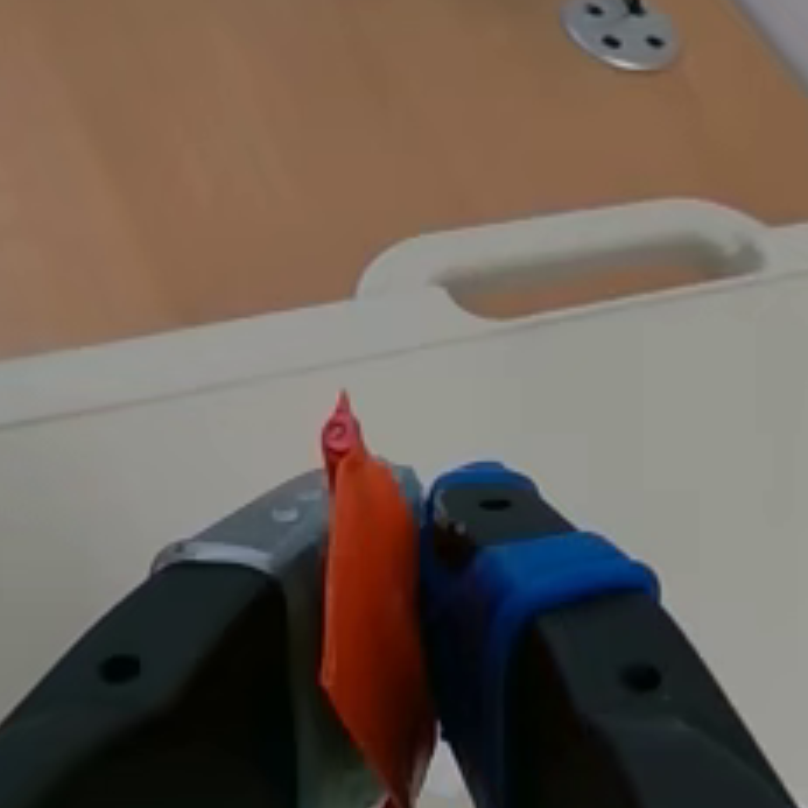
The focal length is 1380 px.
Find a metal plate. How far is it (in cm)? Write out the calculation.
Position in the image: (627, 36)
Endpoints: (569, 7), (676, 58)
Size in pixels = sqrt((676 - 569)**2 + (58 - 7)**2) = 119 px
Real size ~ 7.3 cm
Distance = focal length * real size / size in pixels = 1380 * 7.3 / 119 = 84.7 cm
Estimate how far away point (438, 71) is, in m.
0.77
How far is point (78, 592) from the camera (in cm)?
28.8
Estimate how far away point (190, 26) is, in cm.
73.6
